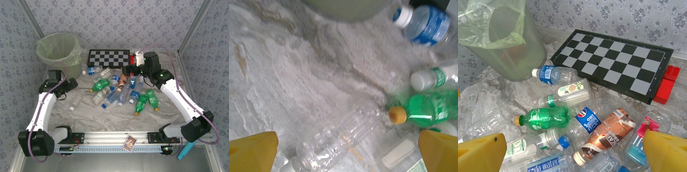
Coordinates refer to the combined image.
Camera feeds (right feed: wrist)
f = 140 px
**Question:** Is the fingertip distance to the brown-labelled bottle located at [608, 135] shorter than 53 cm?
**Answer:** yes

